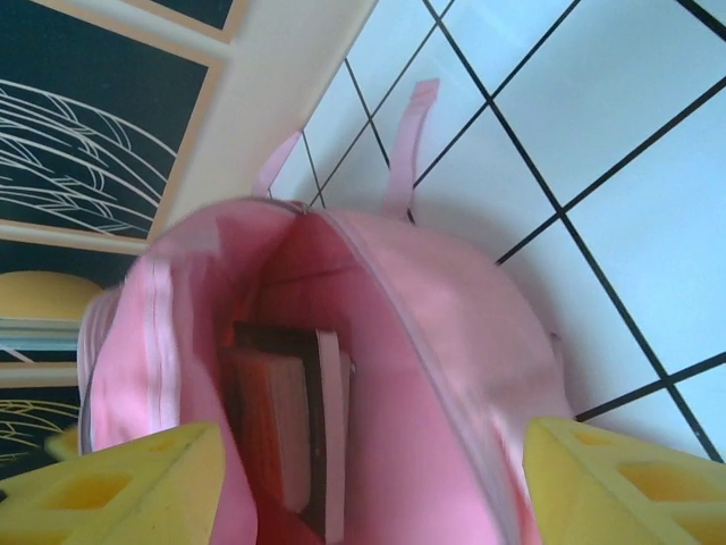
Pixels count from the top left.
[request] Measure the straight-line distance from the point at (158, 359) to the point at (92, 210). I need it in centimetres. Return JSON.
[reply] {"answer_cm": 52.2}
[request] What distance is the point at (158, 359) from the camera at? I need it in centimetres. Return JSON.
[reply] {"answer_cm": 17.7}
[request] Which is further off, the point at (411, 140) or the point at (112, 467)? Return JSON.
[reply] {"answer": "point at (411, 140)"}
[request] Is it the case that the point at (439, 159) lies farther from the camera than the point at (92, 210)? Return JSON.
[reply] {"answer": false}
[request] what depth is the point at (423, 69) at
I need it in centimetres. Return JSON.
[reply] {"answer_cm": 35.9}
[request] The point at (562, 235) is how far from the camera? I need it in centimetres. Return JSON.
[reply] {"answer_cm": 24.8}
